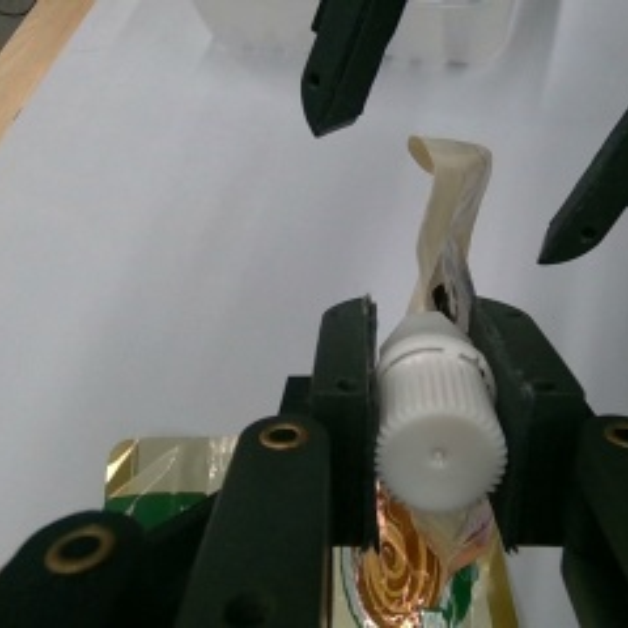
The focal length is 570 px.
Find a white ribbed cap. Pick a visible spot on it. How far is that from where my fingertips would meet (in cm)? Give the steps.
Where the fingertips would meet: at (410, 351), depth ≈ 11.4 cm
White ribbed cap: at (440, 440), depth ≈ 8.2 cm
Ahead = object depth - fingertip depth = 8.2 - 11.4 = -3.2 cm
Right of the fingertips ≈ 0.2 cm
Down from the fingertips ≈ 1.1 cm
Total distance = √(ahead² + right² + down²) = √((-3.2)² + 0.2² + 1.1²) = 3.4 cm
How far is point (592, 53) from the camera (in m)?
0.353
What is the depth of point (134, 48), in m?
0.428
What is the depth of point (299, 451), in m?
0.070
